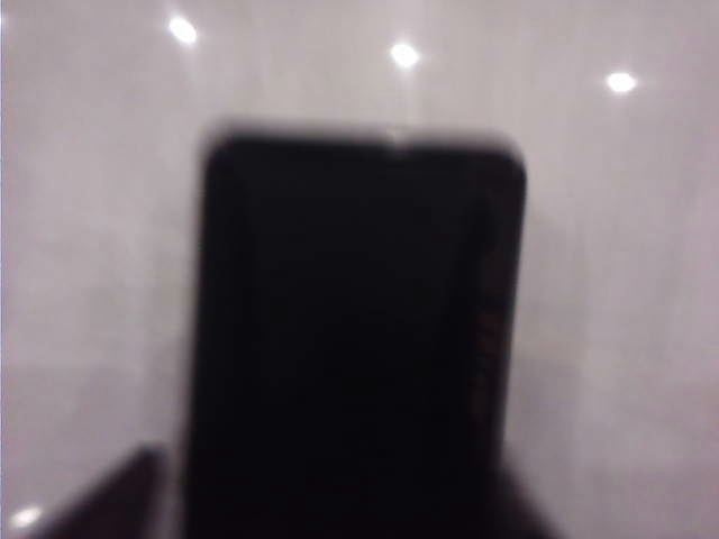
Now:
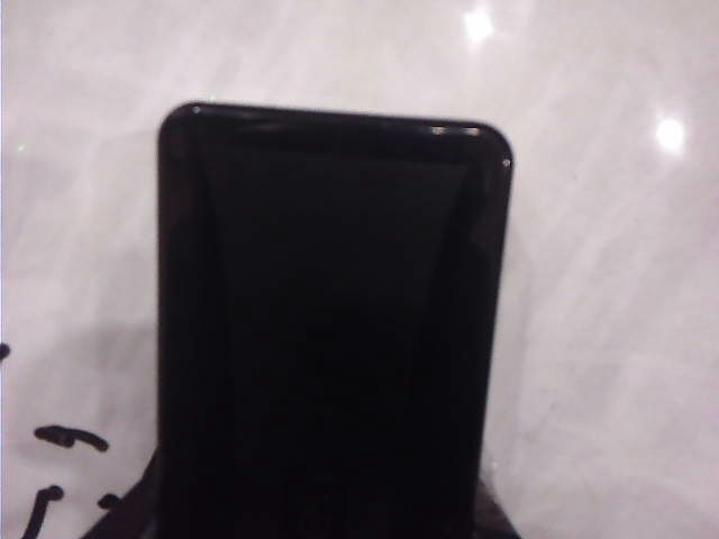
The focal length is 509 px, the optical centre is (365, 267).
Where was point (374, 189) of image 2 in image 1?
moved
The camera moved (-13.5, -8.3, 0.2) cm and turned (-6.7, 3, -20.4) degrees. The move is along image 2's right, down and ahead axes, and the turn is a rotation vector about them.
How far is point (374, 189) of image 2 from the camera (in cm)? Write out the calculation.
In image 1: it moved, so can't triangulate
Estimated depth ≈ 8.4 cm
